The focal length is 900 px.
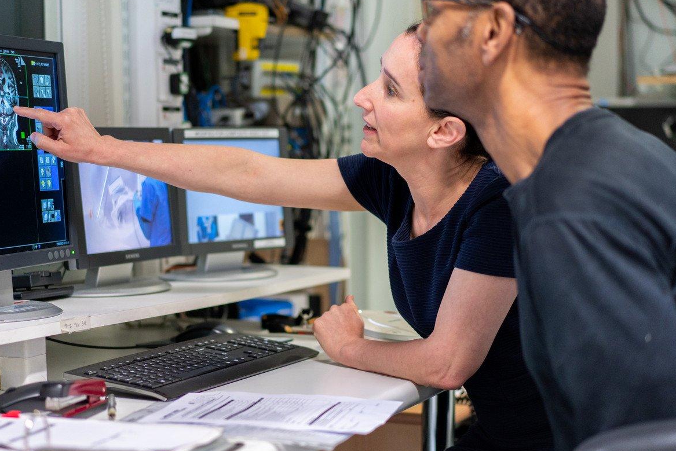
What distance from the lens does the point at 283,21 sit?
114 inches

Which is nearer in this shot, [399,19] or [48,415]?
[48,415]

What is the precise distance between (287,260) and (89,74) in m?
0.96

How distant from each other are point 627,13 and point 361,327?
307cm

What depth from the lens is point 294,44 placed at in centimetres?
334

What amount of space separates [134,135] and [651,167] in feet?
4.03

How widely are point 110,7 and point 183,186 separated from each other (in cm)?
75

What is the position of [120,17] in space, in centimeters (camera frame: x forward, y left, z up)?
(226, 55, 53)

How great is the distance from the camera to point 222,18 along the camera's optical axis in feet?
8.52

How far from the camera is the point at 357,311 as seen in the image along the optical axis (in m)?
1.69

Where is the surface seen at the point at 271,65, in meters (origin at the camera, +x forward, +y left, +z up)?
(3.03, 0.22, 0.54)

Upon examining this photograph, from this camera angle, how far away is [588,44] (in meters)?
1.09

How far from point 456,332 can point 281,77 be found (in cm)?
188

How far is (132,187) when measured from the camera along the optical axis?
196cm

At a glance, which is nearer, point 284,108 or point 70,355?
point 70,355

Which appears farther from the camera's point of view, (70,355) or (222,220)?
(222,220)

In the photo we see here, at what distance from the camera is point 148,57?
7.65 ft

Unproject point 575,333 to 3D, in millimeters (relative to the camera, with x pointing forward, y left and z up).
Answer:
(929, -240, -110)

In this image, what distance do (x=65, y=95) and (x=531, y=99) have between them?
0.93 meters

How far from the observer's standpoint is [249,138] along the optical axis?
224 centimetres

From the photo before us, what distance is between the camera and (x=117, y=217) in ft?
6.28

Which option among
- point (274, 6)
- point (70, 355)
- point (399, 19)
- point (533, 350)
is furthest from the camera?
point (399, 19)

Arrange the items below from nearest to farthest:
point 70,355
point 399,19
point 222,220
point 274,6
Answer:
point 70,355 → point 222,220 → point 274,6 → point 399,19
